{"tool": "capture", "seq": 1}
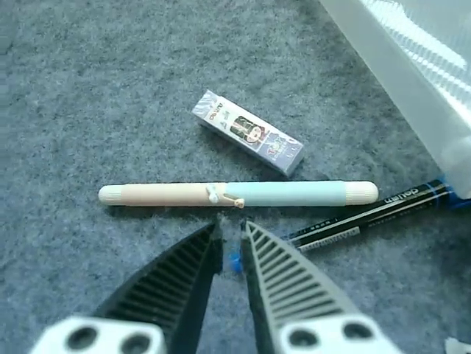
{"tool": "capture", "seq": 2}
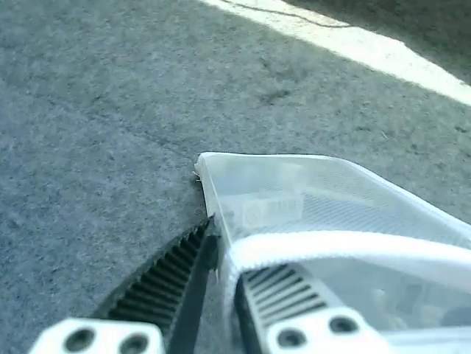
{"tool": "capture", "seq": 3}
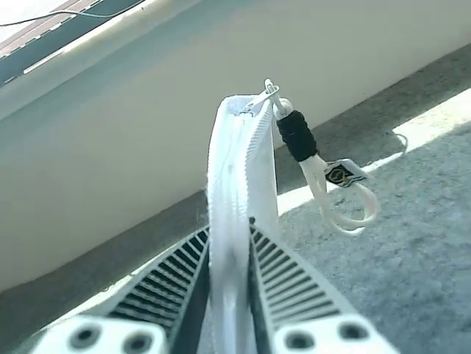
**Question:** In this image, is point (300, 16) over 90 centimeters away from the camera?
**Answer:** No

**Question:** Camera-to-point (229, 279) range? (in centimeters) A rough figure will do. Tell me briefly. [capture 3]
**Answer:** About 12 centimeters.

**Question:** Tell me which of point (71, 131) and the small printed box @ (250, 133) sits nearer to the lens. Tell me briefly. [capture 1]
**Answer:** Looks like the small printed box @ (250, 133).

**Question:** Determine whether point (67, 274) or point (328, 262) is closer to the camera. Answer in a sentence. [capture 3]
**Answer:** Point (328, 262) is closer.

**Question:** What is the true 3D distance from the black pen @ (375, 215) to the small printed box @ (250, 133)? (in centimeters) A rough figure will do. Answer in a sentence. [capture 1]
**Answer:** It comes to 7 centimeters.

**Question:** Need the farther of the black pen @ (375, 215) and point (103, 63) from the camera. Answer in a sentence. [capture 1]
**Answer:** That would be point (103, 63).

